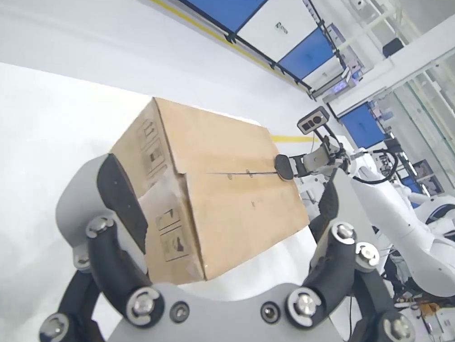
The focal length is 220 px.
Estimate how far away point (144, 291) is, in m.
0.061
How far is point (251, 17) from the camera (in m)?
2.862
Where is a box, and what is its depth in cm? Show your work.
Pixel: (211, 194)
Opposite edges: (185, 105), (235, 266)
Size in the image = √((235 - 185)² + (266 - 105)²) = 169 px
Real size ≈ 23.4 cm
Depth = focal length × real size / size in the image = 220 × 23.4 / 169 = 30.5 cm
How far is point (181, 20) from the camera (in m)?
2.295
